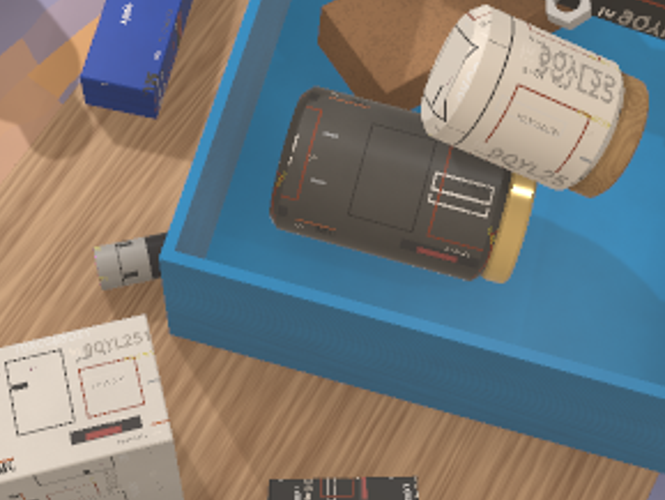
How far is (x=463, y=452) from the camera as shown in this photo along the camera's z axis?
0.75 meters

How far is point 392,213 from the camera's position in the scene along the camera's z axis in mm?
718

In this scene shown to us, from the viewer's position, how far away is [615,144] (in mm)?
669

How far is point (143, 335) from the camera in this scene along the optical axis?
1.945 ft

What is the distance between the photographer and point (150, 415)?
579 millimetres

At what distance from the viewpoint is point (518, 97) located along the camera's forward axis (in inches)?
25.77

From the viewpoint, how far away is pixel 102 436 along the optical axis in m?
0.57

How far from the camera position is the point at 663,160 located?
824 millimetres
